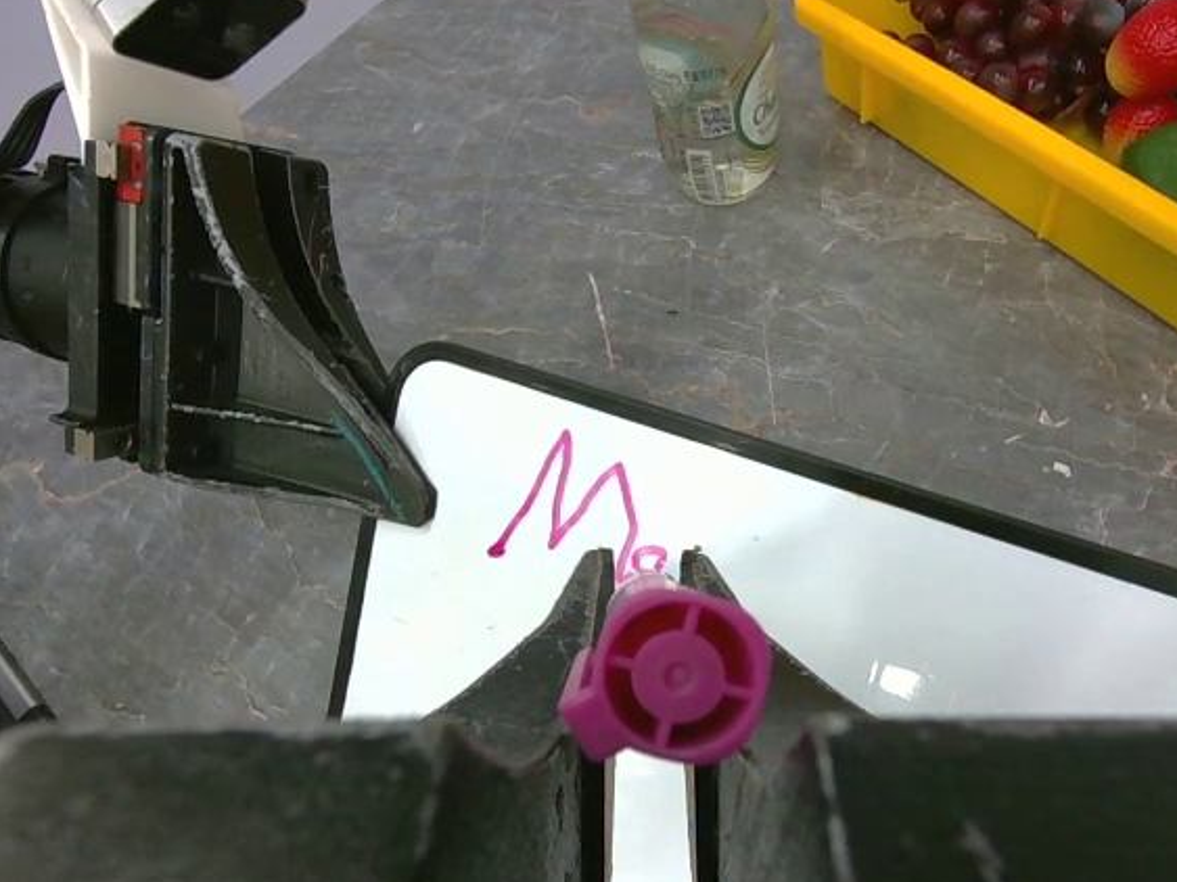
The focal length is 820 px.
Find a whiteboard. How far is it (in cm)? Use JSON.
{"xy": [918, 611], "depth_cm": 19.3}
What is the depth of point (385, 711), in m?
0.269
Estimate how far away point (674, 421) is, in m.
0.210
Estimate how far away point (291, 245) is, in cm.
24.8
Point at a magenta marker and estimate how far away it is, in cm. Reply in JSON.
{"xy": [672, 682], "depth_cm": 7.1}
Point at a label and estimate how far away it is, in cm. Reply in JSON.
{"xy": [759, 113], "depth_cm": 40.6}
